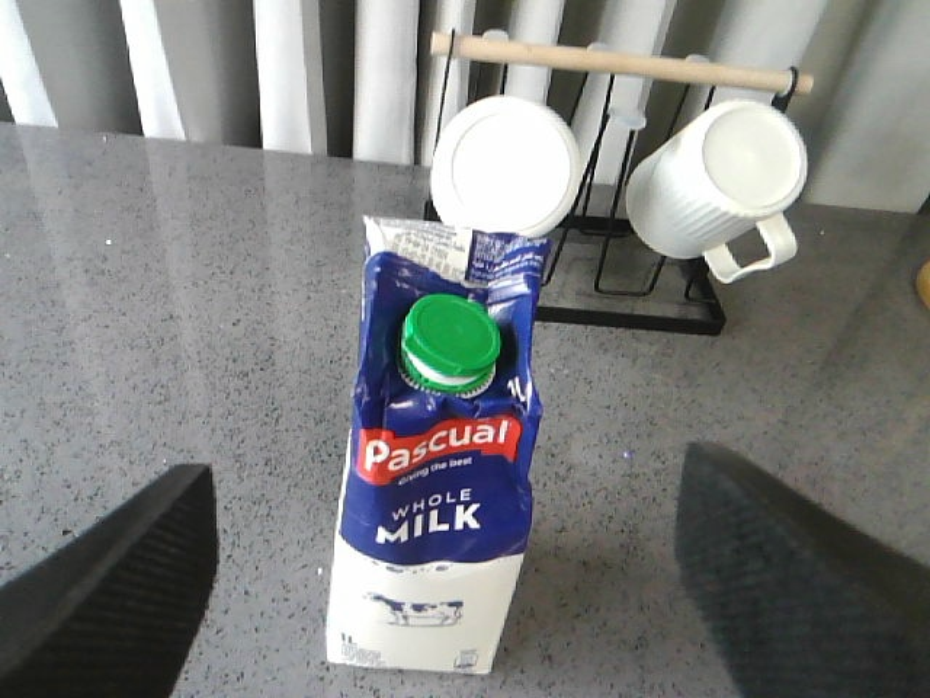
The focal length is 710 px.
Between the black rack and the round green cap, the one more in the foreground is the round green cap.
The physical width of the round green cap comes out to 2.9 centimetres.
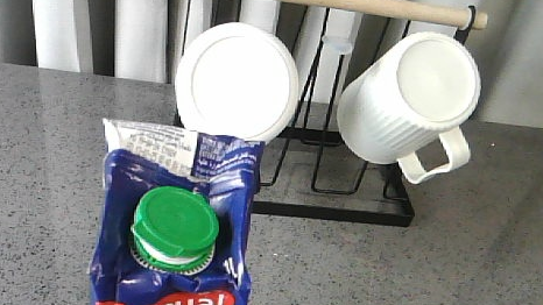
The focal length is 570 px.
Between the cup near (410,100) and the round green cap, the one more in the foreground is the round green cap.
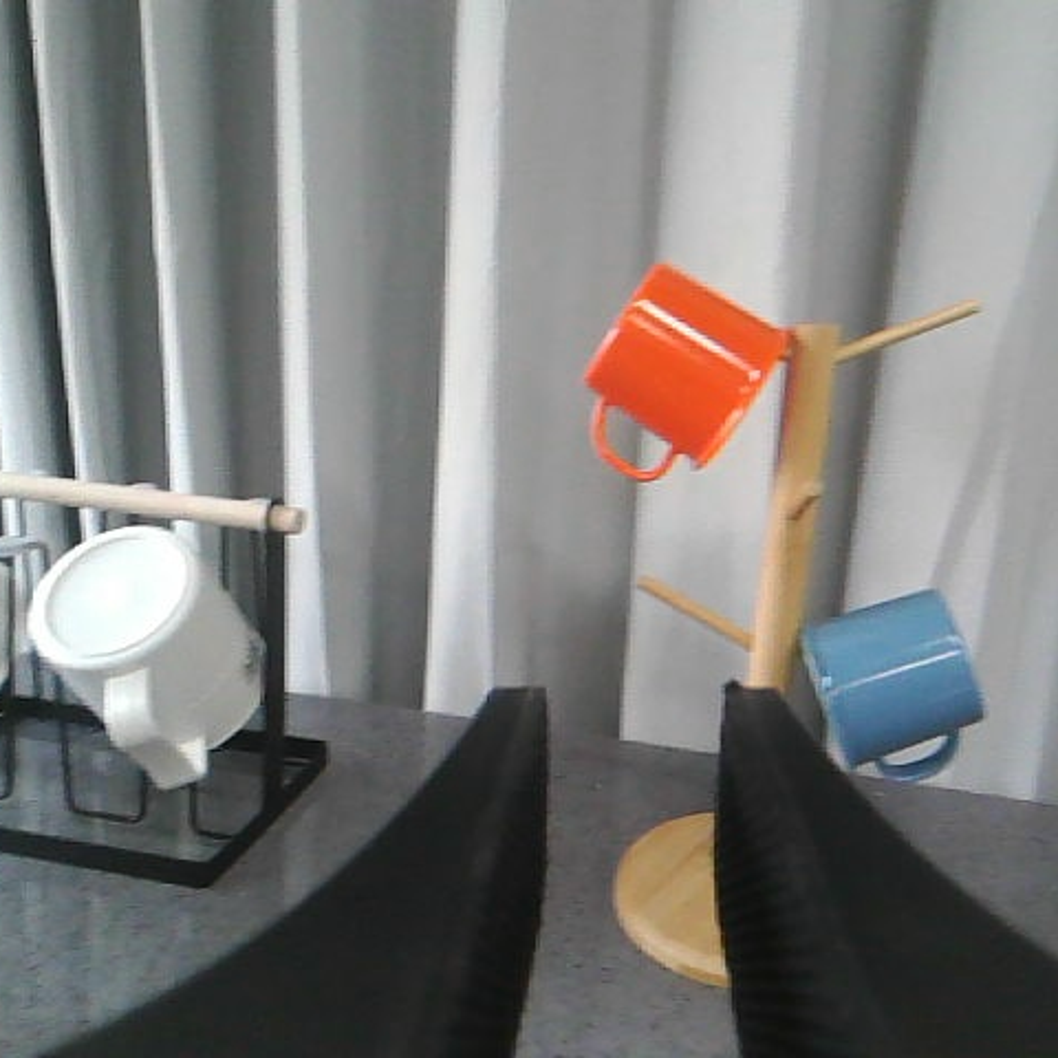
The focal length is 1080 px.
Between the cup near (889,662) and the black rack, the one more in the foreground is the cup.
